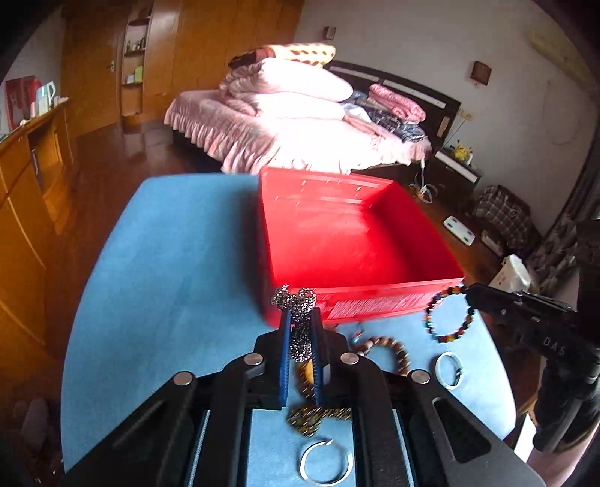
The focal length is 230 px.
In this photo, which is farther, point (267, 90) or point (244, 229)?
point (267, 90)

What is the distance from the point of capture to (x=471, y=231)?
1632 millimetres

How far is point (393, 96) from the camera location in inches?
53.13

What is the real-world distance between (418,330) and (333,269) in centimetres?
13.9

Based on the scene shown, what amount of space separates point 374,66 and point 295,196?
2.855m

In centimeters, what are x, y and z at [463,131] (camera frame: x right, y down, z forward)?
(167.6, -127.3, 165.7)

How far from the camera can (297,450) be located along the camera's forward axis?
144mm

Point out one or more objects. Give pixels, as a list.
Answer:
- silver bead chain [296,300]

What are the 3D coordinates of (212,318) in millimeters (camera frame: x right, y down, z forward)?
(-90, 65, 219)

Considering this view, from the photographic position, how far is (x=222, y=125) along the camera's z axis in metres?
1.039

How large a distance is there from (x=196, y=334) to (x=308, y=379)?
0.382ft

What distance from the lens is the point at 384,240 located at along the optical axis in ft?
1.217

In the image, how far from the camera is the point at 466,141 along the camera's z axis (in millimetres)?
1684

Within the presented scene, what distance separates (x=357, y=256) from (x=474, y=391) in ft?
0.869

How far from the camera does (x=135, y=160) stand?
1462 millimetres

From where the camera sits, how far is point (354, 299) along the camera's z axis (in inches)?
8.12

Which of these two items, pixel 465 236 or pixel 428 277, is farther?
pixel 465 236

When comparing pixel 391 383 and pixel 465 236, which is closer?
pixel 391 383
